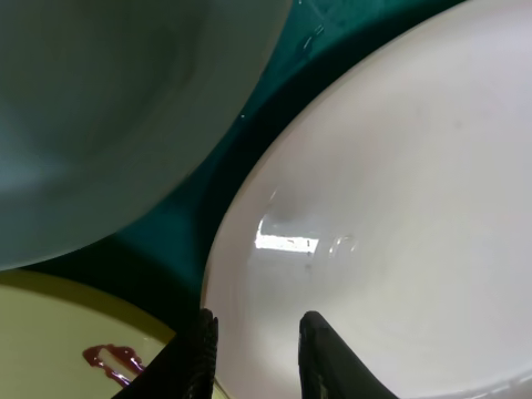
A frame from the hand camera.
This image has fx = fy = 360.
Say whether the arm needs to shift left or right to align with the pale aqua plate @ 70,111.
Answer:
left
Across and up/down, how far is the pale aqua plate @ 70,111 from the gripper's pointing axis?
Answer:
0.050 m to the left, 0.051 m up
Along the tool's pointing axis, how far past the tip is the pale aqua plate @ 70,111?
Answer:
0.026 m
